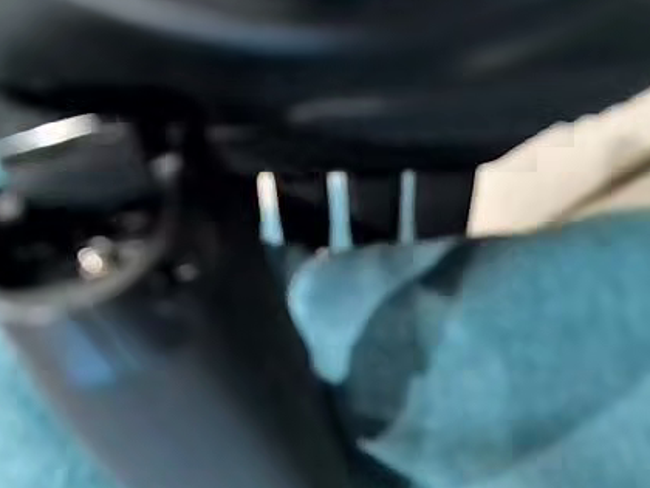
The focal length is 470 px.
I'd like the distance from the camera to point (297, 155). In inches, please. 3.0
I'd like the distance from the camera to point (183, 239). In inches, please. 2.6
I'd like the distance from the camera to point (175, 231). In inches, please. 2.6
